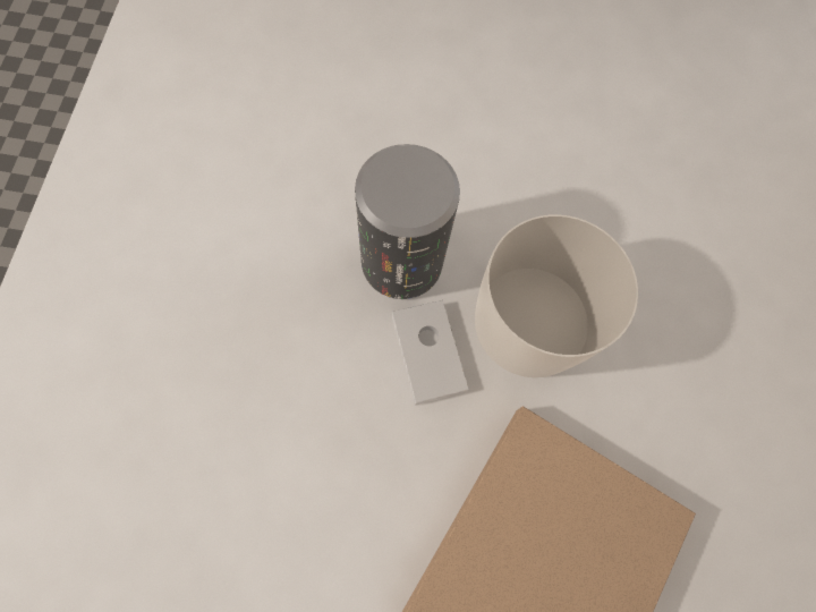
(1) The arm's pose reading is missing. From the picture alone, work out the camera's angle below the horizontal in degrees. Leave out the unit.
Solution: 71
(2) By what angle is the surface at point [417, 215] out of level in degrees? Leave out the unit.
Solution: 0
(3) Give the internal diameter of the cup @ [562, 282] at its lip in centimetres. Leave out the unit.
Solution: 9.8
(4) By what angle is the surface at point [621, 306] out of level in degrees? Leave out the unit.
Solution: 88
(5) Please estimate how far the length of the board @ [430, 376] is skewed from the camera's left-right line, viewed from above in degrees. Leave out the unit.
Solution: 76
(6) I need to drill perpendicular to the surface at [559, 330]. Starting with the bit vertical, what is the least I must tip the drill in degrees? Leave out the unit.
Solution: 0
